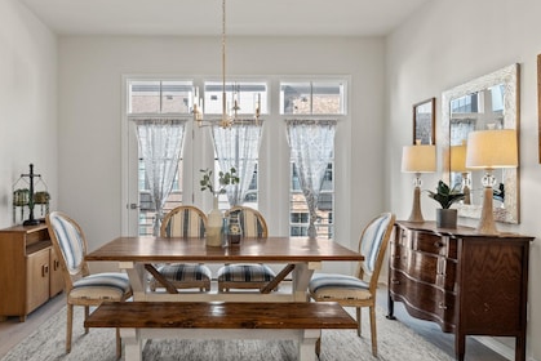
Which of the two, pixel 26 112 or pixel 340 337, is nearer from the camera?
pixel 340 337

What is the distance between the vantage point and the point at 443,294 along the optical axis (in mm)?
3143

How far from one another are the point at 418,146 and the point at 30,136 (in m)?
3.81

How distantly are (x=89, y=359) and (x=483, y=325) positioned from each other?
261 cm

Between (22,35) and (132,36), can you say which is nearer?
(22,35)

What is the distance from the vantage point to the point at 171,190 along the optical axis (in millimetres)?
5246

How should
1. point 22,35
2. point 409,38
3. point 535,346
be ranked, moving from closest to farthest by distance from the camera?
1. point 535,346
2. point 22,35
3. point 409,38

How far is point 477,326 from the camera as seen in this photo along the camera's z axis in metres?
3.01

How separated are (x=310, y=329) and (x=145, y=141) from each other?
349cm

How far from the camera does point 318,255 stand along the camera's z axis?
2.84m

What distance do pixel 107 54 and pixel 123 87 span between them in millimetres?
440

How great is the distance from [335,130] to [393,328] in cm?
249

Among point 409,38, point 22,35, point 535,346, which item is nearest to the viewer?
point 535,346

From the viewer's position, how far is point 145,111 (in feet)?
17.4

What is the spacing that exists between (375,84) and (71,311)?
14.0 ft

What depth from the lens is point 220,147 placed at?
5.29 meters

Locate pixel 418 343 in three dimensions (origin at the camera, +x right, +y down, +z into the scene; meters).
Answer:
(1.11, 1.24, 3.51)

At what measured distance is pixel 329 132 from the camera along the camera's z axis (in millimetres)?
5482

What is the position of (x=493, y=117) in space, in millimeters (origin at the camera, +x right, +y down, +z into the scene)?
(1627, -462, 3512)

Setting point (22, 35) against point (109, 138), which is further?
point (109, 138)

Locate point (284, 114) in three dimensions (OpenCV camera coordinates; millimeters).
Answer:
(155, -816, 5501)

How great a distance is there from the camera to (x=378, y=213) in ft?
18.2

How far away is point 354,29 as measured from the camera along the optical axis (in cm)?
526
